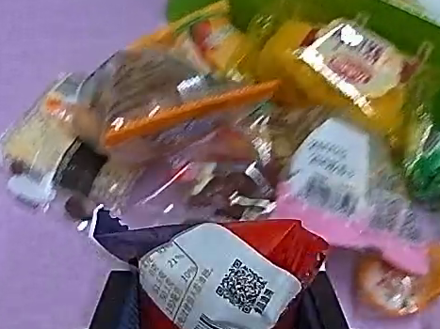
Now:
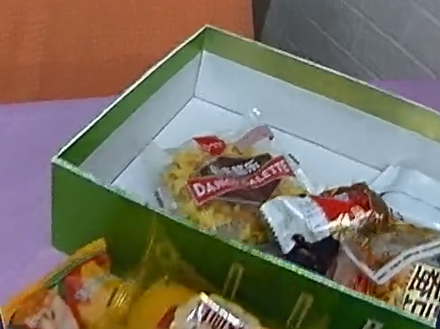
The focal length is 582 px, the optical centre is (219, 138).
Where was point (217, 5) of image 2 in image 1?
out of view
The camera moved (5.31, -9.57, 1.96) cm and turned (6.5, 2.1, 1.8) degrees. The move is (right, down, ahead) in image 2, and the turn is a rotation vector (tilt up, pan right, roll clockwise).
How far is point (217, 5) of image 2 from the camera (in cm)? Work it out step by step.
Same point in image 1: out of view, so can't triangulate
Depth ≈ 74.4 cm
